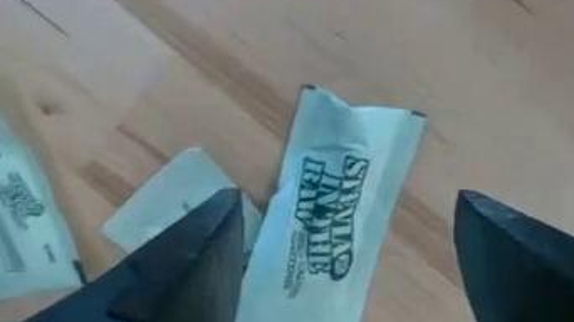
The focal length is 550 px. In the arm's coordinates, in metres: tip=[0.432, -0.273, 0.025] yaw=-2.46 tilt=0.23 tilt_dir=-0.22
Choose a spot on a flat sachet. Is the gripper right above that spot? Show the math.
Flat sachet: pixel (329, 217)
Spot straight below the gripper: (362, 172)
Offset right in the picture ≈ -0.008 m
Offset up in the picture ≈ -0.012 m
Picture right, in the arm's axes = (cos(yaw), sin(yaw)) = (cos(-2.46), sin(-2.46)) = (-0.777, -0.630)
Picture up, in the arm's axes = (-sin(yaw), cos(yaw)) = (0.630, -0.777)
Move = offset right × picture right + offset up × picture up = -0.008 × (-0.777, -0.630) + (-0.012) × (0.630, -0.777) = (-0.001, 0.014) m
Target = tip + move = (0.432, -0.273) + (-0.001, 0.014) = (0.431, -0.259) m
Length of the move = √((-0.001)² + 0.014²) = 0.014 m
Lined up (within 0.02 m)? 0.014 < 0.02, so yes
